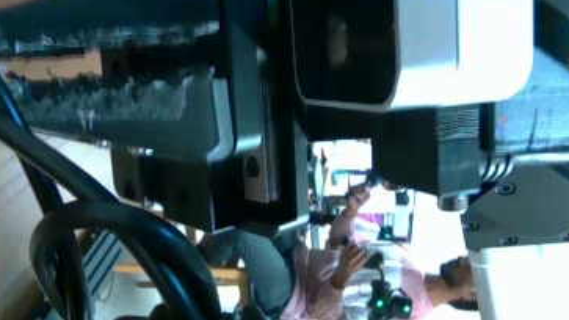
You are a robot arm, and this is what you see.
1. How far into the scene is the spot at pixel (250, 41), counting from the camera?
Options: 0.124 metres | 0.258 metres
0.124 metres
2. What is the Euclidean distance between the spot at pixel (403, 61) and the spot at pixel (550, 280)?
Options: 0.229 metres | 0.117 metres | 0.446 metres
0.229 metres
3. I need the actual distance from the spot at pixel (308, 297) to the spot at pixel (198, 176), not the on-screen one.
Options: 1.991 metres | 3.818 metres | 1.038 metres
1.991 metres
4. Looking at this photo, what's the depth of the spot at pixel (198, 176)?
Options: 0.101 metres | 0.204 metres | 0.144 metres
0.144 metres
5. Given 1 metre, is the spot at pixel (308, 297) nearer the camera than that?
Options: No | Yes
No
6. What's the distance from my viewpoint to the spot at pixel (460, 29)?
Options: 0.150 metres | 0.078 metres | 0.552 metres | 0.288 metres
0.078 metres
7. Which is closer to where the photo was taken from, the spot at pixel (403, 61) or the spot at pixel (282, 261)?
Options: the spot at pixel (282, 261) | the spot at pixel (403, 61)
the spot at pixel (403, 61)
